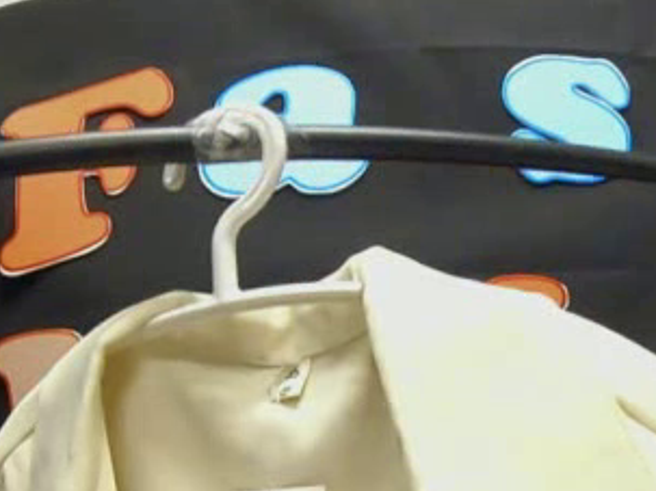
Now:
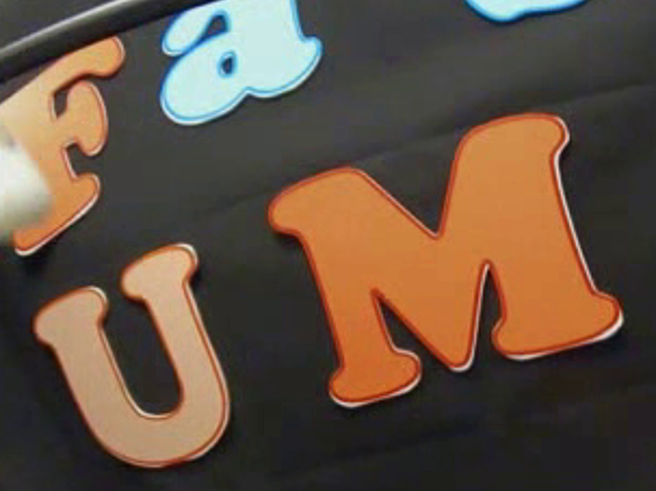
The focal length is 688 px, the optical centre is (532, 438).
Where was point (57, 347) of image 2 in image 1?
[11, 379]
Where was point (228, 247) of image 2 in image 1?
hidden
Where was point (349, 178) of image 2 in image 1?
hidden
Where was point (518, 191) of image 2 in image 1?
hidden
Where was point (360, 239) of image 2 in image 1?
hidden
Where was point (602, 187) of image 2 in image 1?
hidden
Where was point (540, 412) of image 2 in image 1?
out of view
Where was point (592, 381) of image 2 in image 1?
out of view
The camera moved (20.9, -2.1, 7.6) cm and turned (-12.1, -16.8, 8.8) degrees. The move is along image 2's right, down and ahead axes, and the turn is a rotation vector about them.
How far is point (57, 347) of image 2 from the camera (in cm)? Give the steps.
Same point in image 1: (11, 379)
Lens distortion: too large to triangulate
Depth by eye ~ 83.0 cm
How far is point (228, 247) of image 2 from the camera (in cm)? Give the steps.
Same point in image 1: hidden, so can't triangulate
Depth by eye ~ 78.7 cm
